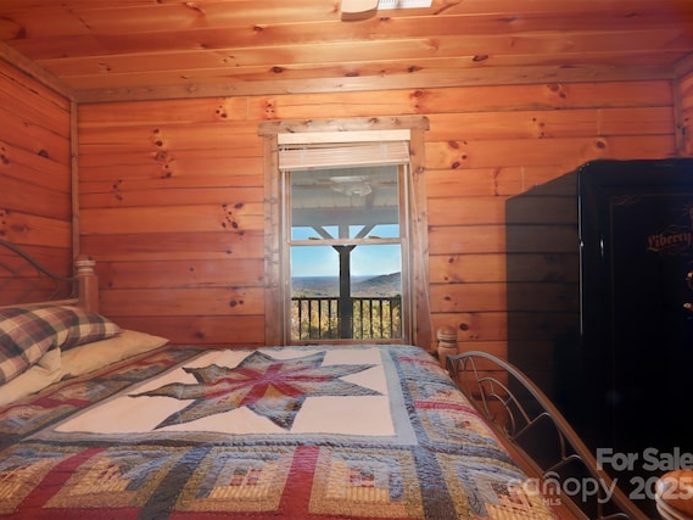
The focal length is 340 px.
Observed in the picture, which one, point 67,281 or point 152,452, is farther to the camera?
point 67,281

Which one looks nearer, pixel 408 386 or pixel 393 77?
pixel 408 386

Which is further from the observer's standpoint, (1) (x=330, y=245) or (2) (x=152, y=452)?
(1) (x=330, y=245)

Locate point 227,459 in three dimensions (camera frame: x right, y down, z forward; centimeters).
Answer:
(-25, 42, 71)

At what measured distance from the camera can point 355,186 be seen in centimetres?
242

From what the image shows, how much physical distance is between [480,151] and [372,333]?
58.3 inches

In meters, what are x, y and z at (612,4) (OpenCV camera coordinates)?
(1.29, -1.25, 1.73)

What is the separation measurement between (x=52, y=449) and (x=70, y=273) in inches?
76.3

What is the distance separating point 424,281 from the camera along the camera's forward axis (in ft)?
7.42

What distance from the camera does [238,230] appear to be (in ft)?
7.51

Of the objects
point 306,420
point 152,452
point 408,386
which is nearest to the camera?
point 152,452

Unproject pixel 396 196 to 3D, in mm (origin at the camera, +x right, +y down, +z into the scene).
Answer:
(340, -440, 2396)

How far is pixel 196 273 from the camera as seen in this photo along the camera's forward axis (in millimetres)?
2290

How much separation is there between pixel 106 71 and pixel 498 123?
2.53m

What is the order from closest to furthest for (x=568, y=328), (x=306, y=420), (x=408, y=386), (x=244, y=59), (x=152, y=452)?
(x=152, y=452), (x=306, y=420), (x=408, y=386), (x=568, y=328), (x=244, y=59)

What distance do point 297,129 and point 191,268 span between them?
118cm

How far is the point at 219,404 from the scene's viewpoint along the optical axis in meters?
1.02

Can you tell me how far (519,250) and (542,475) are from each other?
3.88ft

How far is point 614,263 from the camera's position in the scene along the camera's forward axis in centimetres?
133

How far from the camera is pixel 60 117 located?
7.17ft

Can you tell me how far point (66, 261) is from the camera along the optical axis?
7.25ft

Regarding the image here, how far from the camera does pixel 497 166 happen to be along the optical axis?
2.26 meters

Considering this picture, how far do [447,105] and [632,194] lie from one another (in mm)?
1290
